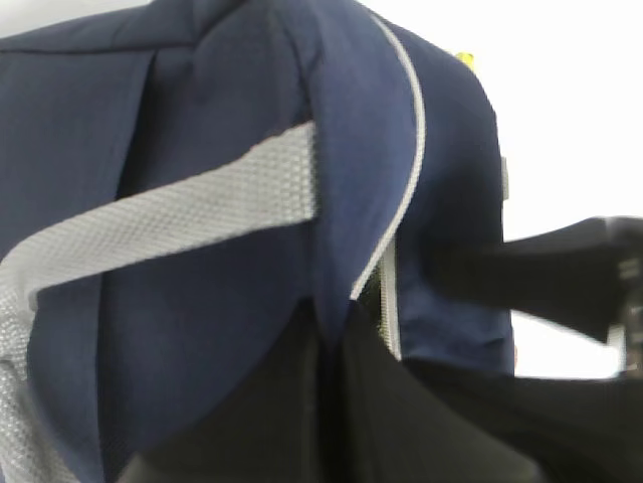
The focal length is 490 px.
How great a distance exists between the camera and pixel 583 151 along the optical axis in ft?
1.832

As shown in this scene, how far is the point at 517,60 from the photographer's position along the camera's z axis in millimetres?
493

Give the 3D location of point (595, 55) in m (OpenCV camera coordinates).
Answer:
(0.311, -0.191, 0.566)

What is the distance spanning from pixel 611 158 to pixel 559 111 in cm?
11.6

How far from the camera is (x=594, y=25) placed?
0.562 m

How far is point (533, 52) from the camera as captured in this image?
50.5 centimetres

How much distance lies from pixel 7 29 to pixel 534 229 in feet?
1.574

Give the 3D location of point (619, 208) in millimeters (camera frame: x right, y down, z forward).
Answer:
(360, -20, 602)

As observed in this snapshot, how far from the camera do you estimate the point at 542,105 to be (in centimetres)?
51.5

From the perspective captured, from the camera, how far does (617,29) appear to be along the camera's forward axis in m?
0.587

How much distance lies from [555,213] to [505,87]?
15.1 cm

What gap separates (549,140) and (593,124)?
86 mm

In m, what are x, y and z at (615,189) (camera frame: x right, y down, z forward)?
(0.352, -0.042, 0.597)

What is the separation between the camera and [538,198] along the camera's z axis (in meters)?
0.521

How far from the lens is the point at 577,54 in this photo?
1.792 feet

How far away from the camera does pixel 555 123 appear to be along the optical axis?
0.529 meters
